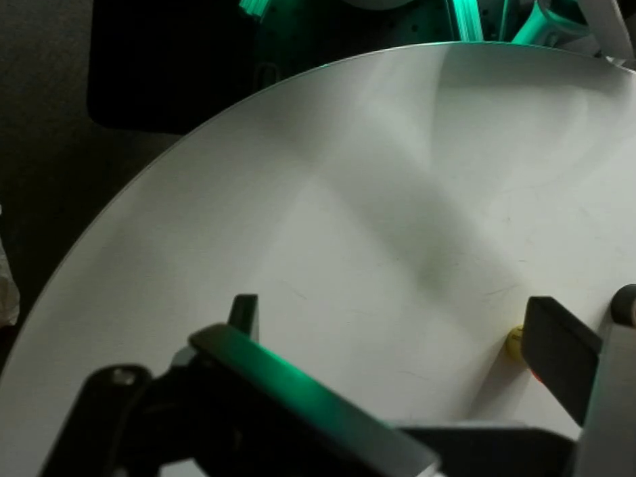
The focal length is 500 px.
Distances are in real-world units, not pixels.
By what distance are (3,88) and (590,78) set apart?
1.272m

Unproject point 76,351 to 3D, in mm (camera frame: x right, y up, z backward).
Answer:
(-209, -98, -421)

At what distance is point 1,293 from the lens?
3.847 ft

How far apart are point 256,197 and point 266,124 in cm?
6.5

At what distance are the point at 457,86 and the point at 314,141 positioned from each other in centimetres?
13.7

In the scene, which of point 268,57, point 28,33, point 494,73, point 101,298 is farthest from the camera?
point 28,33

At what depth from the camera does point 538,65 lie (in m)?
0.456

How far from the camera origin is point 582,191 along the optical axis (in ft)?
1.530

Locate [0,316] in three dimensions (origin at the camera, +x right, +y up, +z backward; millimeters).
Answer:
(-770, -191, -1175)

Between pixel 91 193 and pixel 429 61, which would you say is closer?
pixel 429 61

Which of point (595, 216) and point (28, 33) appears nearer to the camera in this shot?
point (595, 216)

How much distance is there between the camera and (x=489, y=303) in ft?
1.517

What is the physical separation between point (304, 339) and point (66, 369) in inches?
8.16

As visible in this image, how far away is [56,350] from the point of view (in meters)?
0.418

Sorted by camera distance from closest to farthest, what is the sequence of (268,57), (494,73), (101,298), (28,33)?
(101,298) → (494,73) → (268,57) → (28,33)

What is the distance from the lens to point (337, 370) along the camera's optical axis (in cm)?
44.9

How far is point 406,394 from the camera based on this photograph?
458mm

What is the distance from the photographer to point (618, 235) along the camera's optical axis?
0.472m

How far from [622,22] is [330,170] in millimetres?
281

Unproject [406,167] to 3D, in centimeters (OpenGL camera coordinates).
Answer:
(7.9, 6.3, -44.7)

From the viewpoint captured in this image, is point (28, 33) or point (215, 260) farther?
point (28, 33)

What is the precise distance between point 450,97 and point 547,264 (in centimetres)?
17.7

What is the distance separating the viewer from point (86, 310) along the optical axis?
1.377 ft
